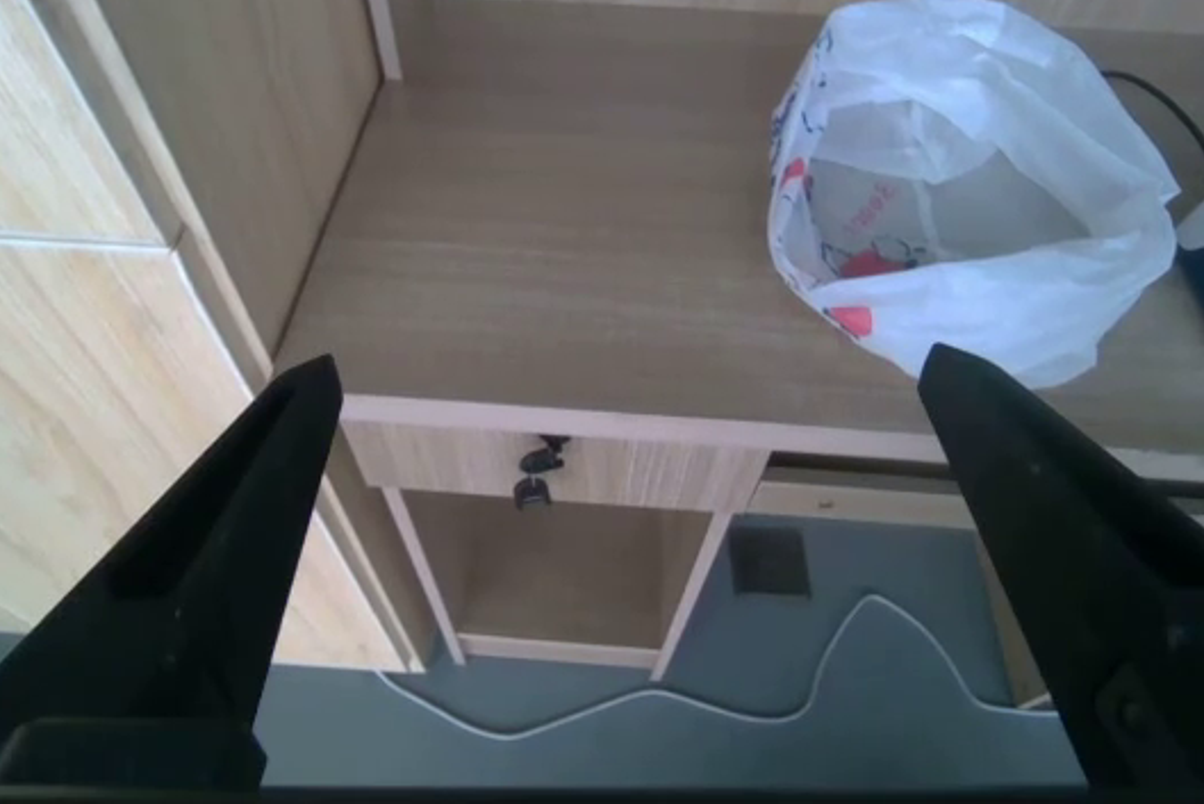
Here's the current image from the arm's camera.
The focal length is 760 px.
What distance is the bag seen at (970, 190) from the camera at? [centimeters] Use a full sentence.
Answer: The bag seen at (970, 190) appears at a camera distance of 56.0 cm.
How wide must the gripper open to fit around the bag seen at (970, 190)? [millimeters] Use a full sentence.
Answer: The width of the bag seen at (970, 190) is 244 mm.
